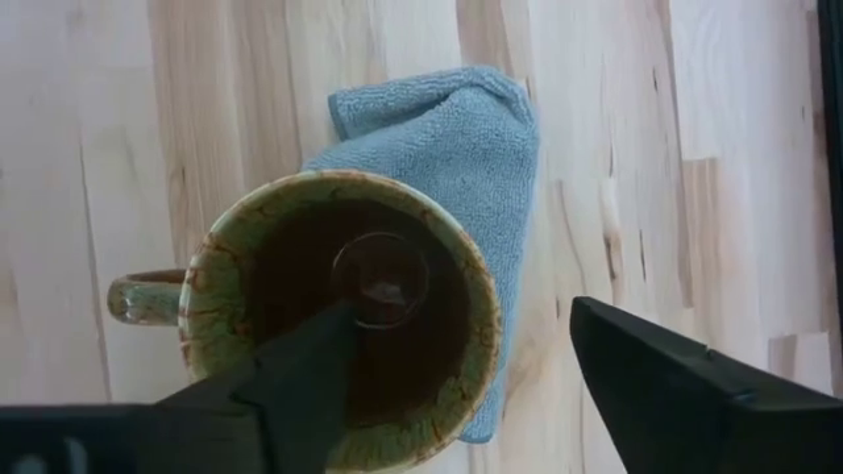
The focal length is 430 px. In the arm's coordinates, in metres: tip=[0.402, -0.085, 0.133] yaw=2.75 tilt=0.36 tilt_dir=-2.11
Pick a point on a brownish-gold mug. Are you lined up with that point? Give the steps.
Brownish-gold mug: at (435, 332)
Spot straight below the gripper: (427, 272)
Error right in the picture ≈ 0.001 m
Error up in the picture ≈ -0.026 m
Picture right, in the arm's axes = (cos(yaw), sin(yaw)) = (cos(2.75), sin(2.75)) = (-0.924, 0.382)
Picture up, in the arm's axes = (-sin(yaw), cos(yaw)) = (-0.382, -0.924)
Move = error right × picture right + error up × picture up = 0.001 × (-0.924, 0.382) + (-0.026) × (-0.382, -0.924) = (0.009, 0.024) m
New position = tip + move = (0.402, -0.085) + (0.009, 0.024) = (0.411, -0.061) m
Length of the move = √(0.009² + 0.024²) = 0.026 m
Lined up (within 0.02 m)? 0.026 ≥ 0.02, so no
